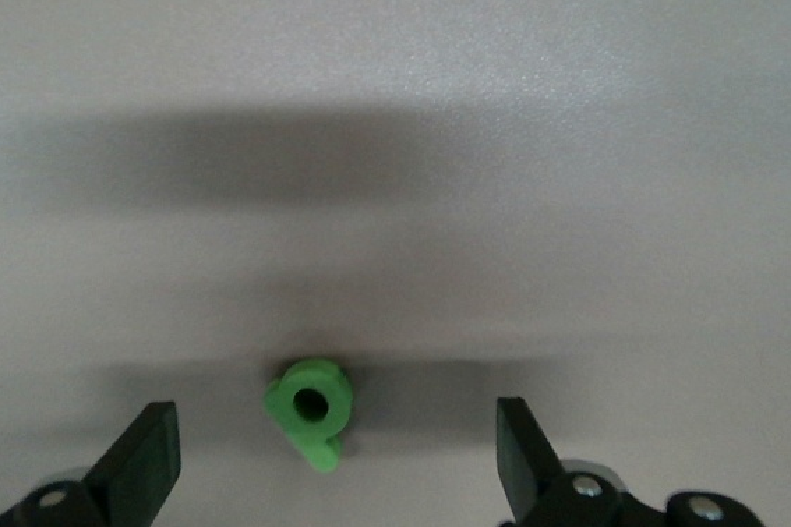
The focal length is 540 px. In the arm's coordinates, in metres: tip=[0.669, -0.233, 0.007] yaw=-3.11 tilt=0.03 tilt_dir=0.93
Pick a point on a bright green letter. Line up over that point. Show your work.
Bright green letter: at (309, 409)
Going straight down, the gripper lands at: (338, 407)
Error right in the image ≈ -0.010 m
Error up in the image ≈ -0.003 m
Image right, in the arm's axes = (cos(yaw), sin(yaw)) = (cos(-3.11), sin(-3.11)) = (-1.000, -0.032)
Image up, in the arm's axes = (-sin(yaw), cos(yaw)) = (0.032, -1.000)
Move = error right × image right + error up × image up = -0.010 × (-1.000, -0.032) + (-0.003) × (0.032, -1.000) = (0.010, 0.003) m
New position = tip + move = (0.669, -0.233) + (0.010, 0.003) = (0.679, -0.230) m
Length of the move = √(0.010² + 0.003²) = 0.010 m
Lined up to begin with (within 0.02 m)? 0.010 < 0.02, so yes
